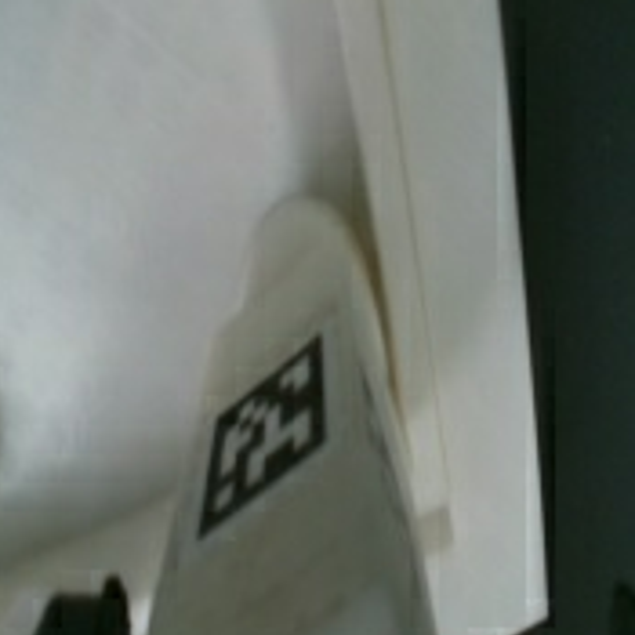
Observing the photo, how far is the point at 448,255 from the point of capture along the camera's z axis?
118 mm

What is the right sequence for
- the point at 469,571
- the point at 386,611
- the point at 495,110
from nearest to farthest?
the point at 386,611 → the point at 495,110 → the point at 469,571

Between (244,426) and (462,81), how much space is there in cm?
5.7

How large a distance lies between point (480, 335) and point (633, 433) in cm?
6.9

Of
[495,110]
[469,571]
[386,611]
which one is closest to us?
[386,611]

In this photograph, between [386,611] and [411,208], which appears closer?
[386,611]

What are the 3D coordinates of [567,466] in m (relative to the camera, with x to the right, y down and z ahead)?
(0.072, 0.024, 0.163)

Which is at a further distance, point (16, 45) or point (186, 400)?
point (186, 400)

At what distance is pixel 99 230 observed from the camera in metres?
0.142

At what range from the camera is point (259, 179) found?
0.140m

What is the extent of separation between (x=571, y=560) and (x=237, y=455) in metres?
0.125

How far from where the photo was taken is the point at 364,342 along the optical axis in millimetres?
97

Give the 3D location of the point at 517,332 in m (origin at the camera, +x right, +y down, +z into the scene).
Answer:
(0.043, 0.002, 0.123)

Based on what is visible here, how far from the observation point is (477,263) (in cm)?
11.9

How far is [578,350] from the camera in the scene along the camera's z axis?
15.5 cm

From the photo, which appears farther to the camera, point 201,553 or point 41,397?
point 41,397

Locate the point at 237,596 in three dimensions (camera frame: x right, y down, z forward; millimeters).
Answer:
(-9, 18, 66)

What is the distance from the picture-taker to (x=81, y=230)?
5.57 inches

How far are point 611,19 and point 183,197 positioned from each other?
0.346 feet

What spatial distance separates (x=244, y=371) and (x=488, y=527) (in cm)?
6.6

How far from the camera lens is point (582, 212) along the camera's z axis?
147 millimetres

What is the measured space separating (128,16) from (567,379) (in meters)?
0.124

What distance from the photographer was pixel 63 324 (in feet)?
0.481
